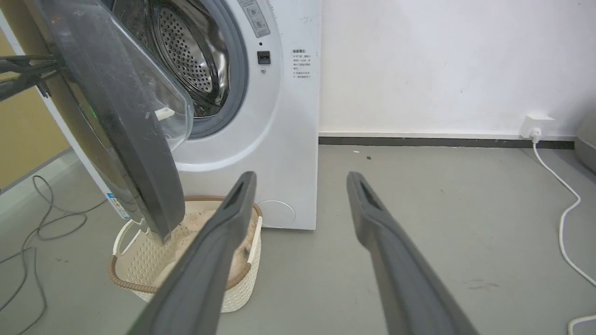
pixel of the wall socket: (532, 124)
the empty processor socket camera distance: no empty processor socket in view
